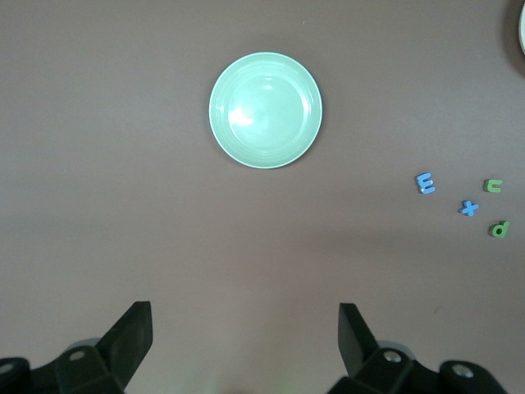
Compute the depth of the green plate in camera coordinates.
58 centimetres
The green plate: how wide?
20 centimetres
